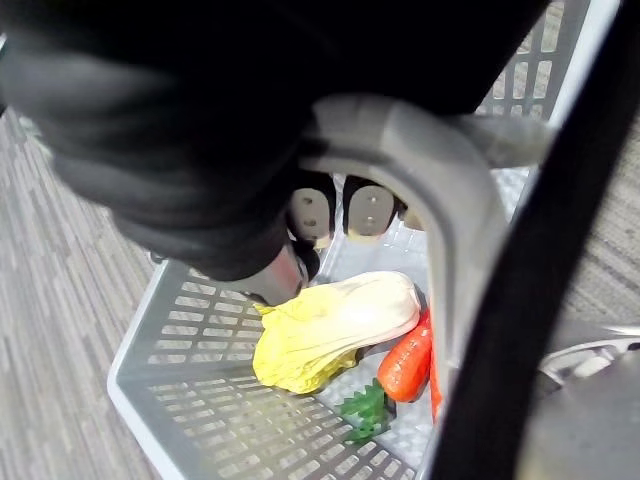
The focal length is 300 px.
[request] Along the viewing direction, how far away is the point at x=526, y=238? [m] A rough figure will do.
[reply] 0.07
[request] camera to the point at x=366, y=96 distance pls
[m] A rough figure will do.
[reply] 0.06
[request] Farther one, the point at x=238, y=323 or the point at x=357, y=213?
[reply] point at x=238, y=323
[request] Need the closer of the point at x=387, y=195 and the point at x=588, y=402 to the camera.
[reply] point at x=387, y=195
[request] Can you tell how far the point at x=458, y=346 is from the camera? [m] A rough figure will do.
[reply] 0.07
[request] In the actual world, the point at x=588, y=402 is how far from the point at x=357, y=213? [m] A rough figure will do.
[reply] 0.18
